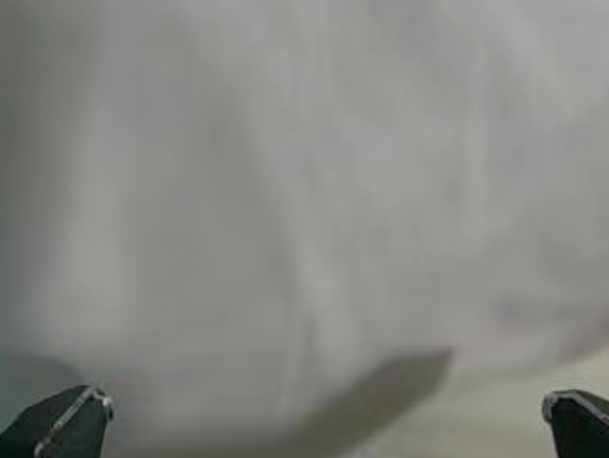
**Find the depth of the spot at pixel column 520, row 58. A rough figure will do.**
4 in.

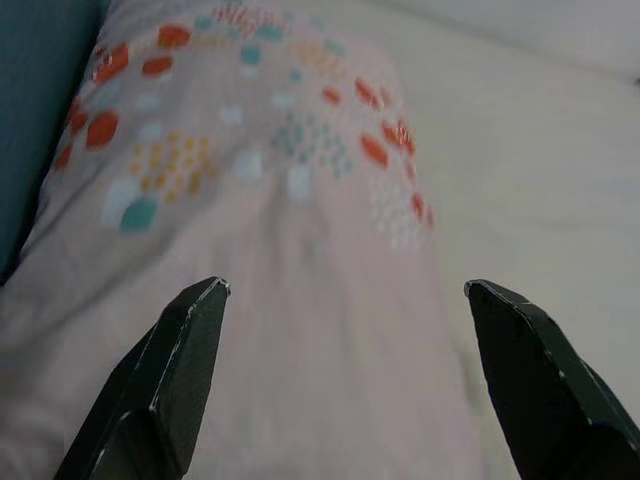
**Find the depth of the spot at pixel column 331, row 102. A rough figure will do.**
14 in.

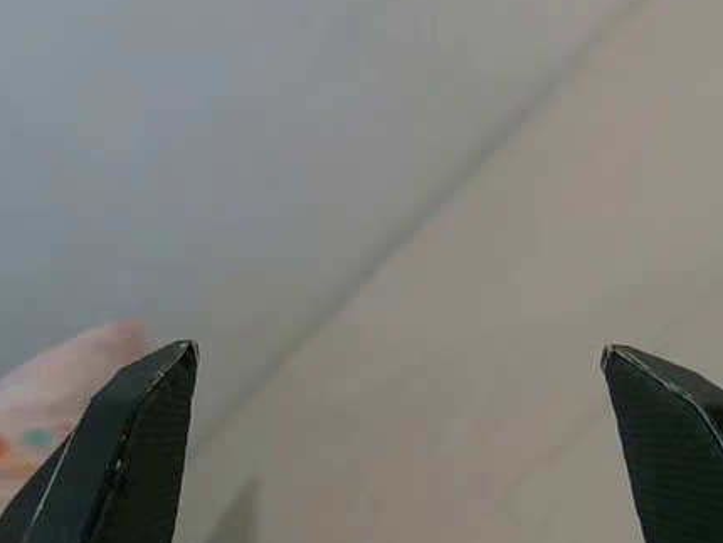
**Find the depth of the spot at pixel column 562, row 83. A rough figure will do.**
34 in.

